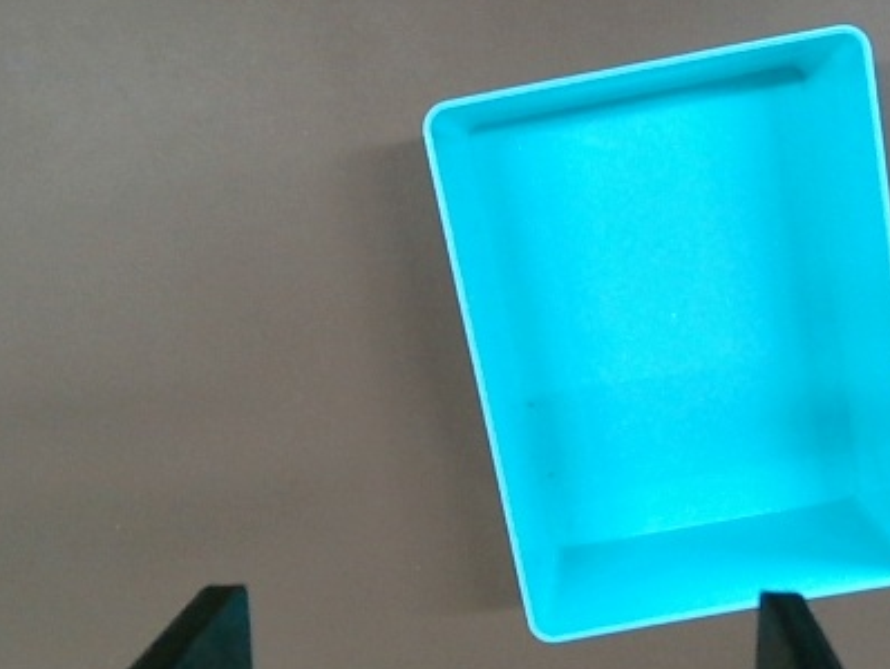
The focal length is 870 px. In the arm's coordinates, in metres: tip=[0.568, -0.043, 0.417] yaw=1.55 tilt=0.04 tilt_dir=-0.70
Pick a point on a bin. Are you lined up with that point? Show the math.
Bin: at (654, 68)
Where the gripper would land: (561, 295)
Error right in the image ~ 0.054 m
Error up in the image ~ 0.134 m
Image right, in the arm's axes = (cos(yaw), sin(yaw)) = (cos(1.55), sin(1.55)) = (0.021, 1.000)
Image up, in the arm's axes = (-sin(yaw), cos(yaw)) = (-1.000, 0.021)
Move = error right * image right + error up * image up = 0.054 * (0.021, 1.000) + 0.134 * (-1.000, 0.021) = (-0.133, 0.057) m
New position = tip + move = (0.568, -0.043) + (-0.133, 0.057) = (0.435, 0.014) m
Distance to move = sqrt((-0.133)**2 + 0.057**2) = 0.145 m
Lined up (within 0.02 m)? 0.145 >= 0.02, so no
